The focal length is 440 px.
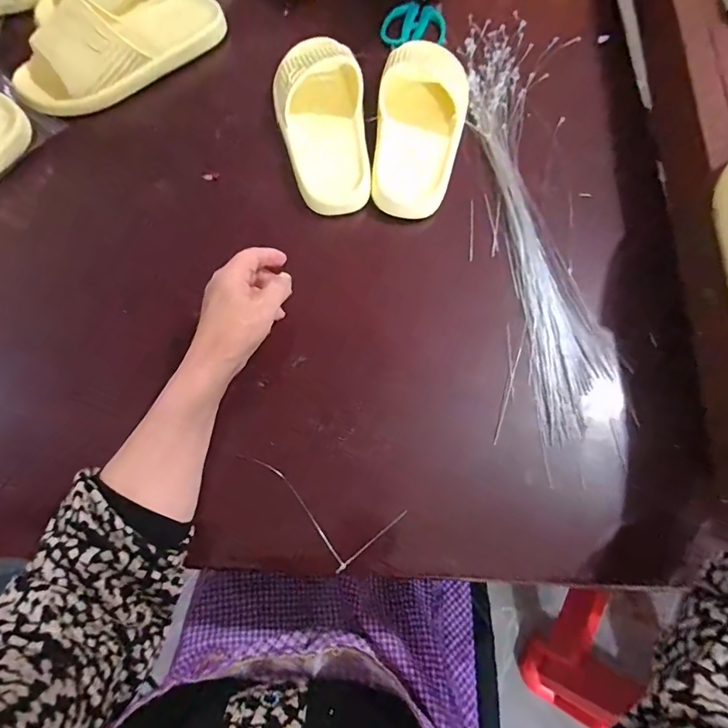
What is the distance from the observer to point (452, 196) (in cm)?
50.4

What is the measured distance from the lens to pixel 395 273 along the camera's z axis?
0.474 metres

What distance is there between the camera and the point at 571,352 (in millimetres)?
438

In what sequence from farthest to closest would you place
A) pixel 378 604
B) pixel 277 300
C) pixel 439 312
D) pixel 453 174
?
pixel 378 604
pixel 453 174
pixel 439 312
pixel 277 300

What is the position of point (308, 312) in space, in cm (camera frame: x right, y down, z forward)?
(-5.7, -5.3, 45.1)

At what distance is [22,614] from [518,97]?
706 millimetres

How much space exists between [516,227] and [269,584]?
0.529 meters

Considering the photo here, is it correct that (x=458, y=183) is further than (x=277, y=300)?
Yes

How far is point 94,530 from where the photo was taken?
30.4 centimetres

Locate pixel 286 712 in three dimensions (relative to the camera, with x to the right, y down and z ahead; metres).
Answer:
(-0.046, 0.205, 0.260)

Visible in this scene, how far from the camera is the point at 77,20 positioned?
50.5cm

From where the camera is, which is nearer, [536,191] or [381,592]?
[536,191]

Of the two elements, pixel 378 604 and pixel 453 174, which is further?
pixel 378 604

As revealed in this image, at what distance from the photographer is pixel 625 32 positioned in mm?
608

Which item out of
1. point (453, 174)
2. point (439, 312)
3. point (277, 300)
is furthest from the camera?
point (453, 174)

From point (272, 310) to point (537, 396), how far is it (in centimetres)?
26.2

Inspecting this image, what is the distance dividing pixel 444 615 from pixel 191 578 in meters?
0.352

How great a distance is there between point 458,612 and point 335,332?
1.336 ft

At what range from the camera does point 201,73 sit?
0.578 metres

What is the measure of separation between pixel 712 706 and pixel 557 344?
291 millimetres

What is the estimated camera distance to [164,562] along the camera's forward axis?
0.318 metres

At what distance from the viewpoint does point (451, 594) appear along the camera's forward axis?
1.942 ft

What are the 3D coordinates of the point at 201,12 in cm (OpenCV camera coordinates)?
(-21.1, -45.7, 57.3)
